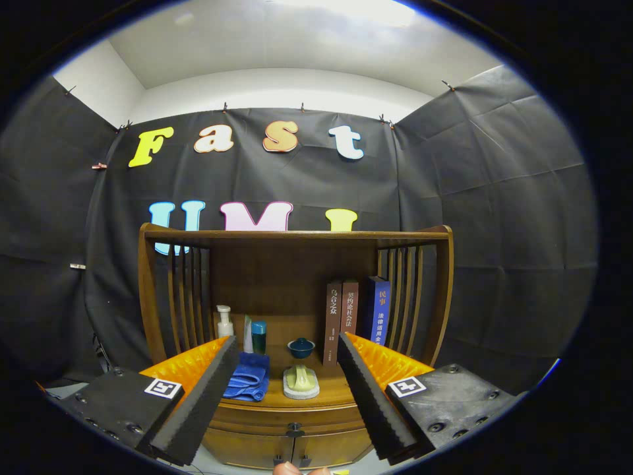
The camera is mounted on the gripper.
| lens-to-point at (275, 248) distance | 647 millimeters |
| the point at (303, 166) depth value | 1062 millimeters |
| the point at (465, 195) distance from viewpoint | 793 millimeters |
| camera range to the point at (275, 289) | 630 millimeters |
